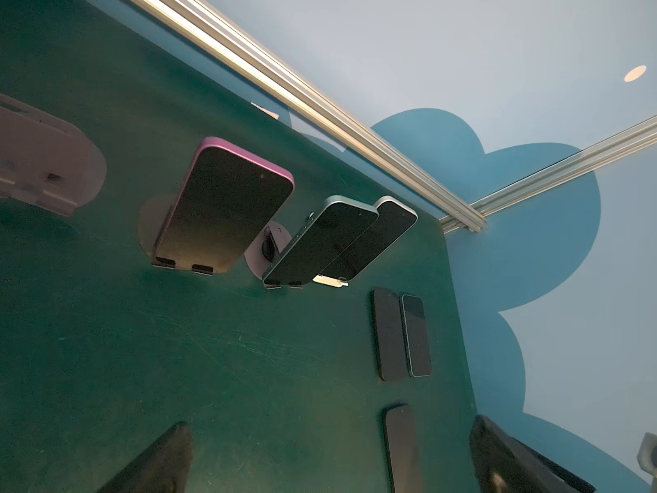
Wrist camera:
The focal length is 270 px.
If one sentence says the purple phone at (223, 208) is not left of centre and another says the purple phone at (223, 208) is not right of centre, which sentence is wrong, the second or the first? the first
In a horizontally flipped copy of this photo, is the purple phone at (223, 208) to the left or right of the green-edged phone at (322, 238)? right
